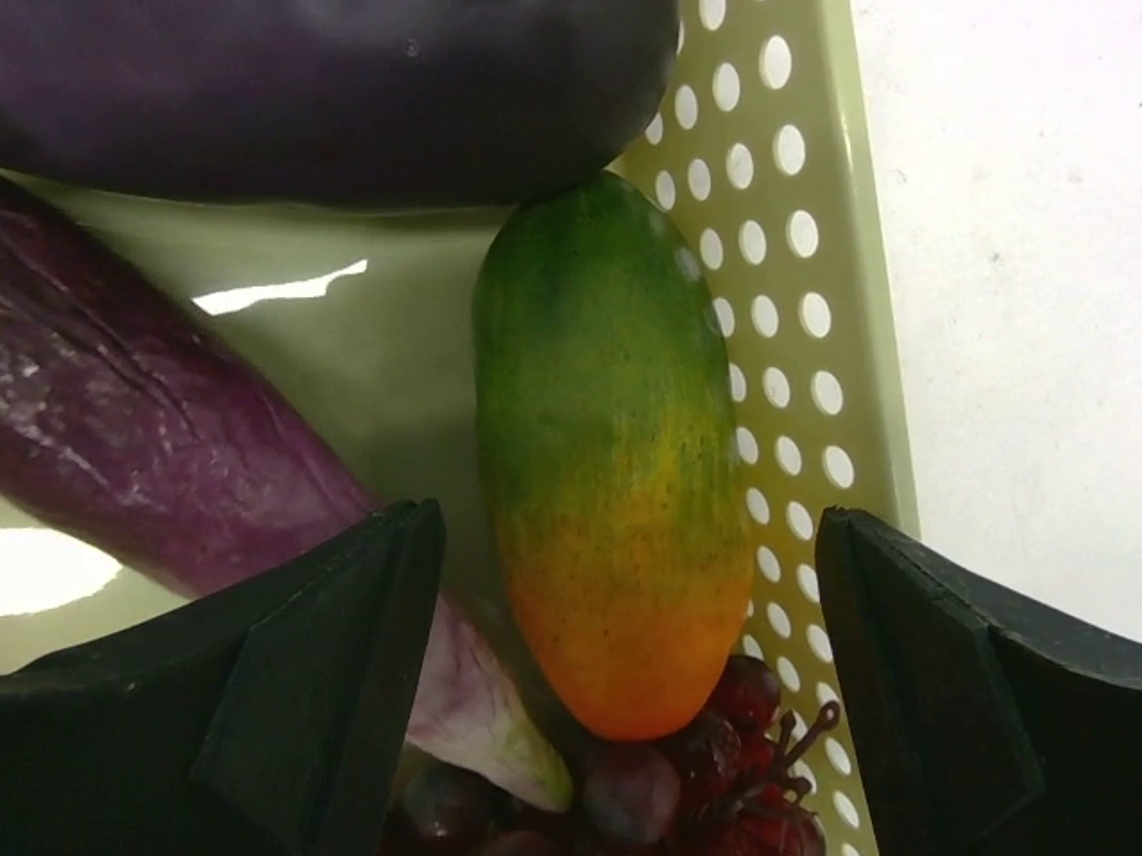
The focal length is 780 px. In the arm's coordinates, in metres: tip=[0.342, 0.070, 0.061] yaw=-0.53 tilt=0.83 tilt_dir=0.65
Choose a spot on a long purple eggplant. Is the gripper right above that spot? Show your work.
Long purple eggplant: at (65, 385)
Going straight down, the gripper lands at: (626, 520)
Gap right in the image ≈ -0.091 m
Gap up in the image ≈ 0.028 m
Image right, in the arm's axes = (cos(yaw), sin(yaw)) = (cos(-0.53), sin(-0.53)) = (0.863, -0.506)
Image up, in the arm's axes = (-sin(yaw), cos(yaw)) = (0.506, 0.863)
Move = gap right × image right + gap up × image up = -0.091 × (0.863, -0.506) + 0.028 × (0.506, 0.863) = (-0.064, 0.070) m
Goal = tip + move = (0.342, 0.070) + (-0.064, 0.070) = (0.278, 0.140) m
Distance to move = √((-0.064)² + 0.070²) = 0.095 m
Lined up (within 0.02 m)? 0.095 ≥ 0.02, so no
